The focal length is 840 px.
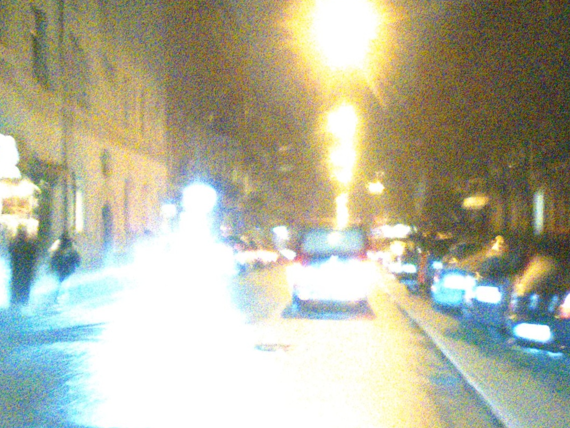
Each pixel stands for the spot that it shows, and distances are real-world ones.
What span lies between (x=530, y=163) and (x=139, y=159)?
622 inches

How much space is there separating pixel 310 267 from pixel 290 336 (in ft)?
16.7

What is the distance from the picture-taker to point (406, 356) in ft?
38.2

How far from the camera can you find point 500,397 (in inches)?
336

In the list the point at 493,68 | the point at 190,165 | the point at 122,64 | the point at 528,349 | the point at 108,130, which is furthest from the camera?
the point at 190,165

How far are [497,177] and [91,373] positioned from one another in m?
26.3

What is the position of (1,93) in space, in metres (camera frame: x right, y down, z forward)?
(-6.14, -2.48, 18.84)

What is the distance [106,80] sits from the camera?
30105mm

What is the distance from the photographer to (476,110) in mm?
34004

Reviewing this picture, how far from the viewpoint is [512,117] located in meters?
25.5

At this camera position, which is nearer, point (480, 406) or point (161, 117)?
point (480, 406)

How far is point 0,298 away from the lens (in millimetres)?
20335

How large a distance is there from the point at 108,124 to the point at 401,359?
20779 mm

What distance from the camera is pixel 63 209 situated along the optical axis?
25.0 metres

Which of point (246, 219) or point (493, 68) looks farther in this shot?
point (246, 219)

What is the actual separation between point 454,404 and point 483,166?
26.2 metres

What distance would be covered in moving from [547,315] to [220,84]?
48.0m

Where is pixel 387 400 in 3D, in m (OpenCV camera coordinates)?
(1.04, 1.80, 8.43)

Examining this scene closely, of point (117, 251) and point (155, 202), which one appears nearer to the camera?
point (117, 251)

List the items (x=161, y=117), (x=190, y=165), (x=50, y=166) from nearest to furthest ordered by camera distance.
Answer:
(x=50, y=166)
(x=161, y=117)
(x=190, y=165)

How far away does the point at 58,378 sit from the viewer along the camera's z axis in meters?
9.55

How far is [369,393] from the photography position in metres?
8.80

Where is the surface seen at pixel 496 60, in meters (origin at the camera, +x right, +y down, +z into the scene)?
(6.35, -4.38, 24.93)
